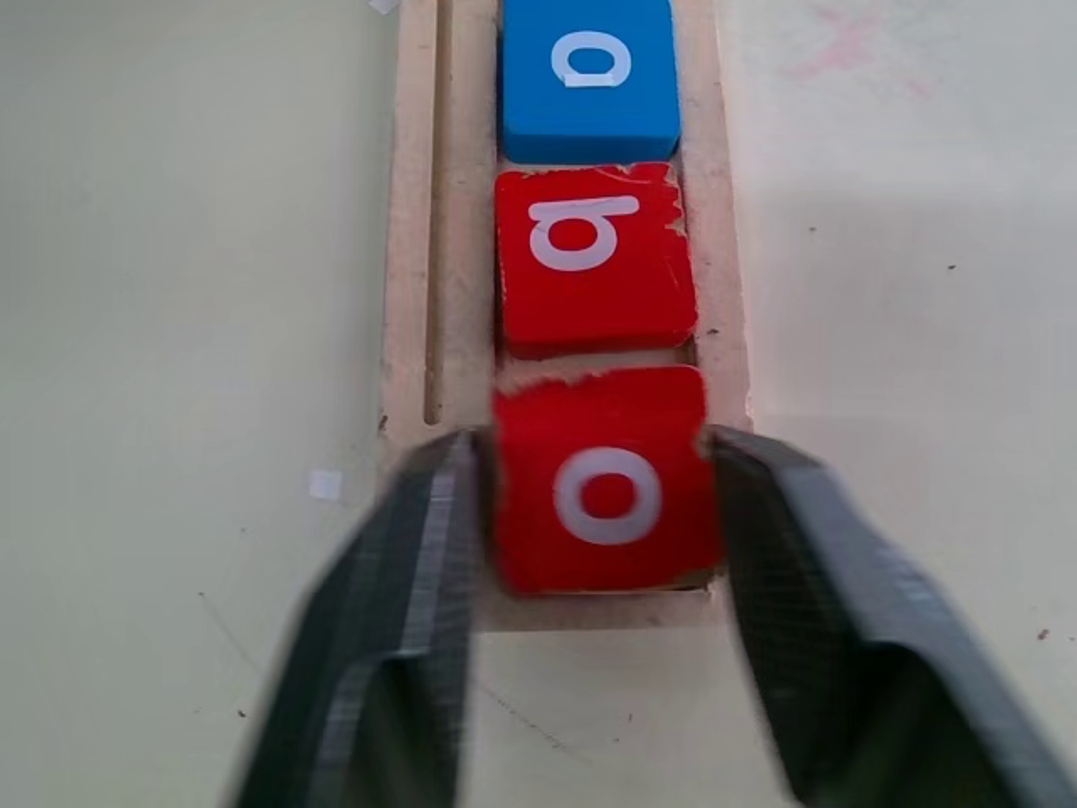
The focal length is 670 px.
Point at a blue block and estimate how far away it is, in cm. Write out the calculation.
Position in the image: (626, 118)
Opposite edges: (502, 82), (677, 82)
Size in the image = 677 - 502 = 175 px
Physical size ≈ 3.1 cm
Distance from the camera = focal length · physical size / size in the image = 670 · 3.1 / 175 = 11.9 cm
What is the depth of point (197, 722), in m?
0.100
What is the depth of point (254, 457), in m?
0.110
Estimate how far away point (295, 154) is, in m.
0.125
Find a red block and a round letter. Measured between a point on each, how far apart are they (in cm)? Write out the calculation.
Red block: pixel (593, 243), depth ≈ 10.7 cm
Round letter: pixel (589, 463), depth ≈ 9.1 cm
Difference in the image plane ≈ 3.4 cm
Depth difference = 10.7 - 9.1 = 1.6 cm
Total distance = √(difference in the image plane² + depth difference²) = √(3.4² + 1.6²) = 3.8 cm
